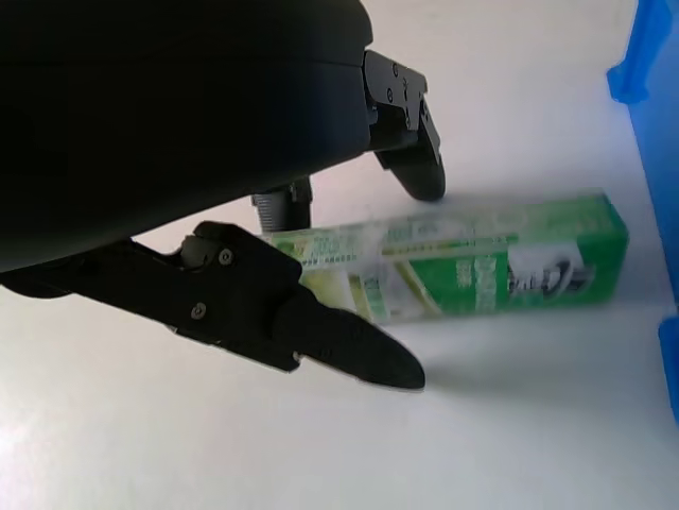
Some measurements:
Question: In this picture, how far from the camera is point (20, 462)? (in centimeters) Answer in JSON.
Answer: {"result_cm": 21.6}

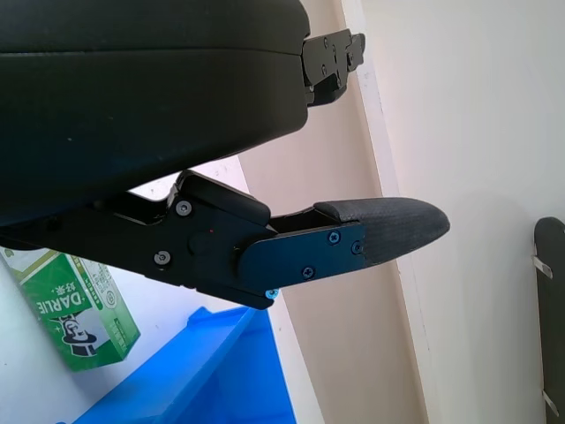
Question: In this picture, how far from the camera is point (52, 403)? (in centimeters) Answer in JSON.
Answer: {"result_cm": 19.8}

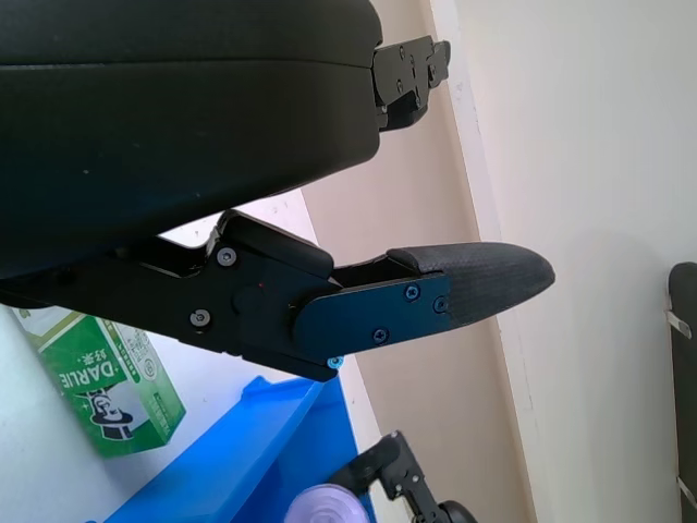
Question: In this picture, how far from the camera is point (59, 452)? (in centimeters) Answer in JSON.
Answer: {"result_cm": 19.4}

